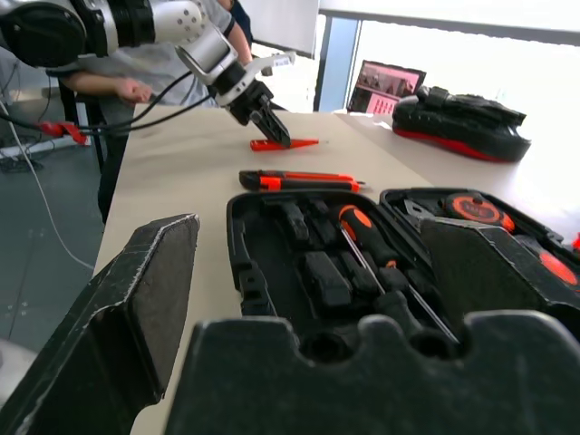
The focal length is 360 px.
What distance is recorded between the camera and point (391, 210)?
1.073ft

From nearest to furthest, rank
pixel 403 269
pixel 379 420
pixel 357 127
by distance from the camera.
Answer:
pixel 379 420, pixel 403 269, pixel 357 127

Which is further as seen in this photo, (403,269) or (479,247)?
(403,269)

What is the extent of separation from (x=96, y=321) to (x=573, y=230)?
49.0 cm

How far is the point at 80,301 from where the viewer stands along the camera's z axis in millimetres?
60

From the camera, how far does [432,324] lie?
22.9cm

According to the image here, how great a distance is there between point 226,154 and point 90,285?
17.02 inches

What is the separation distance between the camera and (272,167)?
1.502ft

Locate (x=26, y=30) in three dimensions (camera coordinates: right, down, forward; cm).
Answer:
(-23.0, -16.6, 31.4)

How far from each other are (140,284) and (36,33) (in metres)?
0.370

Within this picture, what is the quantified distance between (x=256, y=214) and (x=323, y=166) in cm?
18.5

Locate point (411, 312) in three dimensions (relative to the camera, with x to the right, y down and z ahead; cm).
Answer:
(8.6, 6.5, 24.2)

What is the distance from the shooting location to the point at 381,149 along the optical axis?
0.581m

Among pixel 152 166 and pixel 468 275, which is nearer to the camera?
pixel 468 275

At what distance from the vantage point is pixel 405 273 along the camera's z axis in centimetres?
26.3

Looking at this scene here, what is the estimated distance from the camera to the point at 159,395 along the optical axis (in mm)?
69

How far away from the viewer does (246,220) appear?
31.6cm

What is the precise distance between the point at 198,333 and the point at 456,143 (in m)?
0.649

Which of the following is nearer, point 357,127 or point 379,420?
point 379,420

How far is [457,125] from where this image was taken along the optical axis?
592mm

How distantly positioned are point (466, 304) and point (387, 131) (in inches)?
26.11

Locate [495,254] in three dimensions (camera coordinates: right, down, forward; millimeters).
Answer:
(41, 7, 70)

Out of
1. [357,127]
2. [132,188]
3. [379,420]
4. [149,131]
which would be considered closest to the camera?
[379,420]
